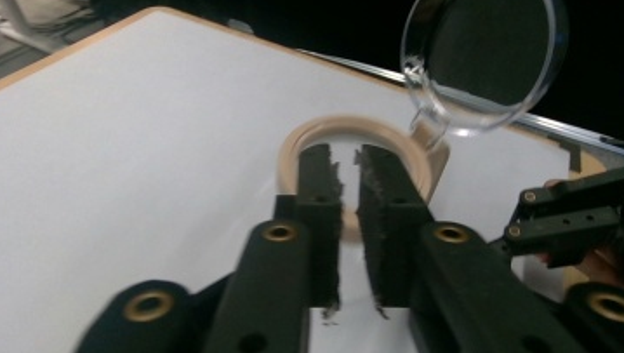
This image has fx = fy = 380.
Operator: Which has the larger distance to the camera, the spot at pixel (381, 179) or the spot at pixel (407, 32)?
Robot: spot at pixel (407, 32)
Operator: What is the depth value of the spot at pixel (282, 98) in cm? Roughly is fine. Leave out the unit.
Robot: 38
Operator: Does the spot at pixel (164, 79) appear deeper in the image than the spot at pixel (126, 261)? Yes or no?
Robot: yes
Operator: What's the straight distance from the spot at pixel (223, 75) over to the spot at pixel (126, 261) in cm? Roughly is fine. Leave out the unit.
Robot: 22
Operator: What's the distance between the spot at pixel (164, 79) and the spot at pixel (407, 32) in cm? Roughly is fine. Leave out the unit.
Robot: 28
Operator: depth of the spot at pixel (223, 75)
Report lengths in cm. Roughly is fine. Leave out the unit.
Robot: 40
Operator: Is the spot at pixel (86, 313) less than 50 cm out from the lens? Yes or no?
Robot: yes
